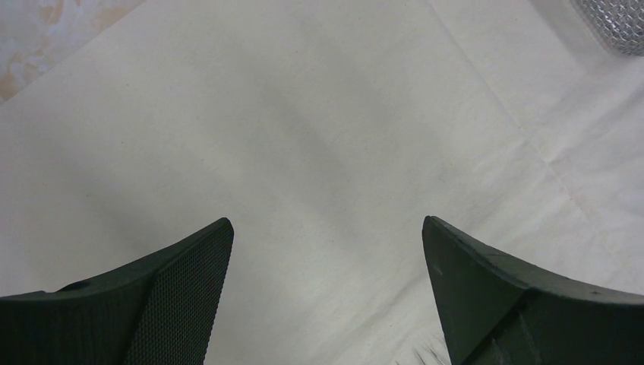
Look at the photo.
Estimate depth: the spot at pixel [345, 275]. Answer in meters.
0.260 meters.
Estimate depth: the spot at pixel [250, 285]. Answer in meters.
0.251 meters.
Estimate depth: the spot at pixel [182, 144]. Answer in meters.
0.245 meters.
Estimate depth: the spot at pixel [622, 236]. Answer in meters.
0.286 meters.
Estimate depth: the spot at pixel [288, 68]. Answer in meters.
0.254 meters.
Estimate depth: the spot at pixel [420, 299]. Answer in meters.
0.266 meters.
